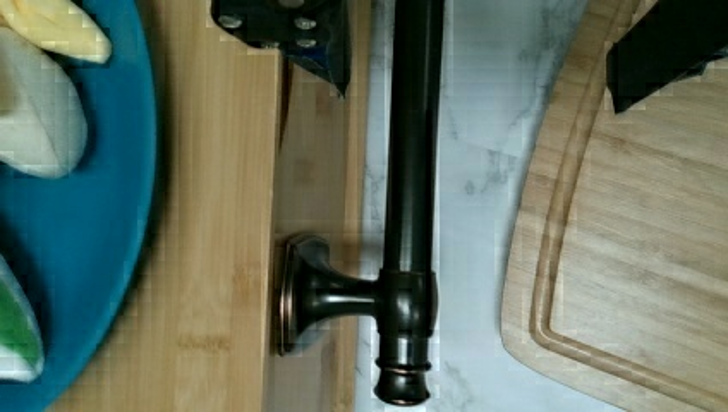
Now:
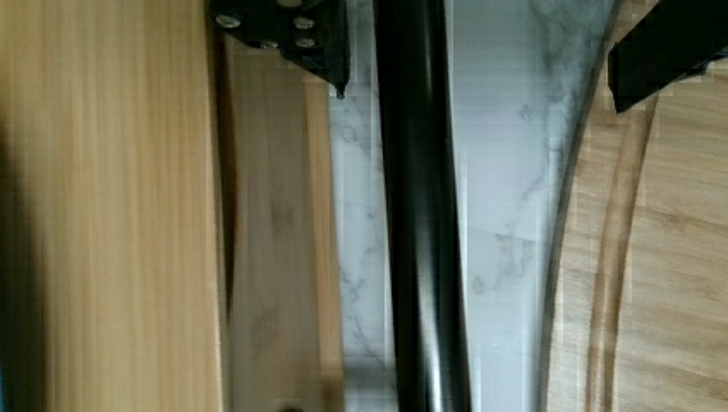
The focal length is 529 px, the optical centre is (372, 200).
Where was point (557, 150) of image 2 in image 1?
[543, 86]
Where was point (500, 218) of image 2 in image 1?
[492, 138]
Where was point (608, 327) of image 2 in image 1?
[560, 221]
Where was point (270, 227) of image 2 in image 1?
[314, 107]
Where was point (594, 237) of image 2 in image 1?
[557, 151]
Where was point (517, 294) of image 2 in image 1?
[499, 196]
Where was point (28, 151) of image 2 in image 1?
[174, 29]
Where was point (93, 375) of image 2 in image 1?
[200, 162]
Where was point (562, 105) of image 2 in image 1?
[551, 51]
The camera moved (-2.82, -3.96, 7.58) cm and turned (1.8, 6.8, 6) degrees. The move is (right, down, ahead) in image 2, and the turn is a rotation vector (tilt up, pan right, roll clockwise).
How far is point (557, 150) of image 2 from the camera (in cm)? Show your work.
Match in image 1: (543, 86)
Lens distortion: small
Corrected for the turn = (543, 86) rotated by (-1.8, -6.8, -6) degrees = (464, 93)
Disparity in x = 464 − 557 = -93 px
Pixels from centre = 464 − 372 = 92 px
Depth = (focal length × move right − pixels from centre × move ahead) / disparity = (529 × (-2.82) − 92 × 7.58) / (-93) = (-1491.78 − 697.36) / (-93) = -2189.14 / (-93) = 23.5 cm
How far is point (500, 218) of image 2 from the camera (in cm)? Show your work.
Match in image 1: (492, 138)
Lens distortion: small
Corrected for the turn = (492, 138) rotated by (-1.8, -6.8, -6) degrees = (421, 147)
Disparity in x = 421 − 500 = -79 px
Pixels from centre = 421 − 372 = 49 px
Depth = (focal length × move right − pixels from centre × move ahead) / disparity = (529 × (-2.82) − 49 × 7.58) / (-79) = (-1491.78 − 371.42) / (-79) = -1863.2 / (-79) = 23.6 cm
